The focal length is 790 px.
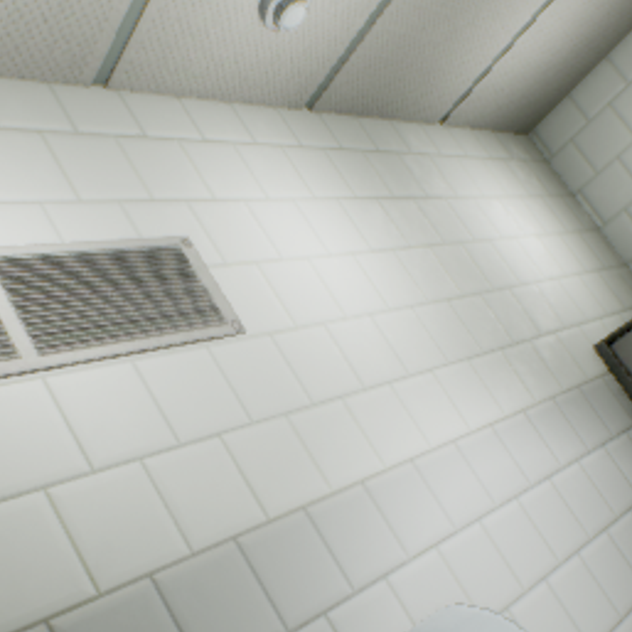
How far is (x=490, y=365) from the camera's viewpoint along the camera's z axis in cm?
296

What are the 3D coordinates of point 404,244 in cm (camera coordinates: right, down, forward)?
(32, -24, 312)

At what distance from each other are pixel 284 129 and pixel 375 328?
91cm

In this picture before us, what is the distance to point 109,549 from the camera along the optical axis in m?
1.52

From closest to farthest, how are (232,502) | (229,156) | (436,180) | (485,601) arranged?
(232,502) → (485,601) → (229,156) → (436,180)

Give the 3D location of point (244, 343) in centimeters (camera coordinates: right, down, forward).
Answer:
(-20, 9, 219)

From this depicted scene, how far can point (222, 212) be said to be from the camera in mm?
2517

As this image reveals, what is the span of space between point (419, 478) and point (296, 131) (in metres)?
1.49

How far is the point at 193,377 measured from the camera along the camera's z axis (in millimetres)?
1983

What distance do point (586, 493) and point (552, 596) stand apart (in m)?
0.59

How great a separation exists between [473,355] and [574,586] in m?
0.89

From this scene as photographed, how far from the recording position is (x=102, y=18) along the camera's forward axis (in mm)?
2320

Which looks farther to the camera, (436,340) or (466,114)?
(466,114)

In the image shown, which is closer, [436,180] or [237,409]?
[237,409]

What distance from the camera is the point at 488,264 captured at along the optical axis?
347cm

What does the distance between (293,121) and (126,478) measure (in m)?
1.88

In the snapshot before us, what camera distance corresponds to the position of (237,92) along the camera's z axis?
9.65 feet

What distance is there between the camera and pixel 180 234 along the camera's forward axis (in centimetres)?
232

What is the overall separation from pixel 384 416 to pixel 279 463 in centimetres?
50

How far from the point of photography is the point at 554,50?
4128mm

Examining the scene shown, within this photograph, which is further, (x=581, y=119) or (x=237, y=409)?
(x=581, y=119)

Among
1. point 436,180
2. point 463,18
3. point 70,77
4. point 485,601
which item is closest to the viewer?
point 485,601

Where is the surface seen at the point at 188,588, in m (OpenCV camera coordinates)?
(-0.27, 0.58, 1.57)
